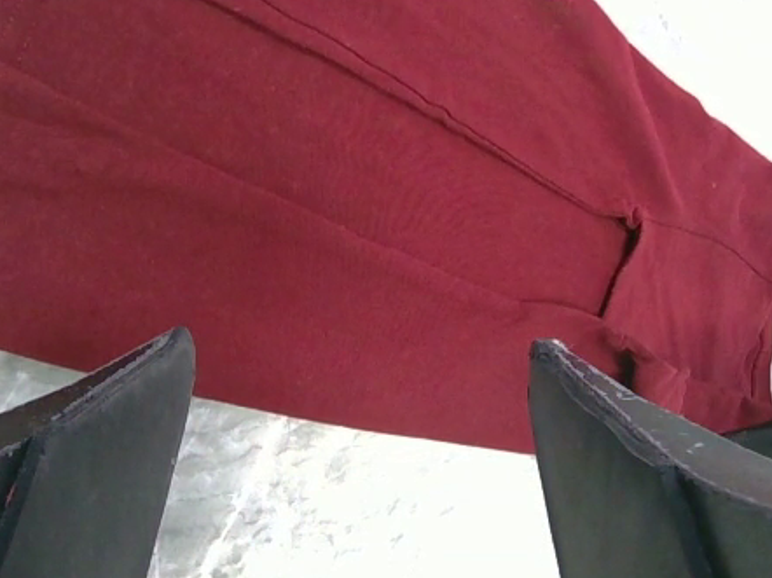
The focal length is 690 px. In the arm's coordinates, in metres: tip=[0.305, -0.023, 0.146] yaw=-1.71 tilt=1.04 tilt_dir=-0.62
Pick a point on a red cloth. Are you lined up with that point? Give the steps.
Red cloth: at (280, 102)
Where the gripper would land if it went straight down: (149, 314)
Error right in the picture ≈ 0.053 m
Error up in the picture ≈ 0.086 m
Picture right, in the arm's axes = (cos(yaw), sin(yaw)) = (cos(-1.71), sin(-1.71)) = (-0.139, -0.990)
Picture up, in the arm's axes = (-sin(yaw), cos(yaw)) = (0.990, -0.139)
Move = error right × picture right + error up × picture up = 0.053 × (-0.139, -0.990) + 0.086 × (0.990, -0.139) = (0.078, -0.064) m
Target = tip + move = (0.305, -0.023) + (0.078, -0.064) = (0.383, -0.087) m
Length of the move = √(0.078² + (-0.064)²) = 0.101 m
Lined up (within 0.02 m)? 0.101 ≥ 0.02, so no
